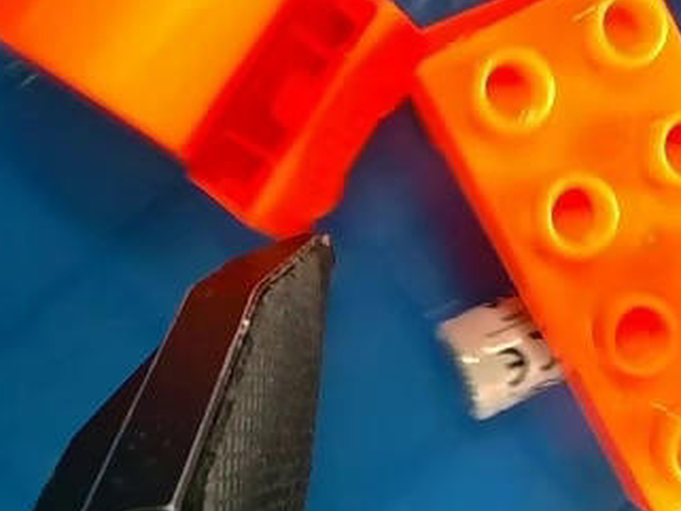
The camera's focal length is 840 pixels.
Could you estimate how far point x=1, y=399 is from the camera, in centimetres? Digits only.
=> 10.9
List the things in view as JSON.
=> ["orange studded toy brick", "orange toy block", "small white piece with black markings", "black gripper jaw", "blue surface"]
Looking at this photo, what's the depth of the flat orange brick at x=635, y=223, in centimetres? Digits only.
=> 10.3
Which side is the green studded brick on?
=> The studded brick is orange, on the right.
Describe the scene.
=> Two bright orange plastic toy blocks lie on a blue surface, and the one on the right has round hollow studs. A small white piece with black markings pokes out from beside the studded block. A black gripper jaw with a textured face reaches in from the lower left.
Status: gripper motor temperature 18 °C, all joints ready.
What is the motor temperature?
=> The gripper motor temperature is 18 °C.
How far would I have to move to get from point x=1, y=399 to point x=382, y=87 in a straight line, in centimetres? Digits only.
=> 6.1
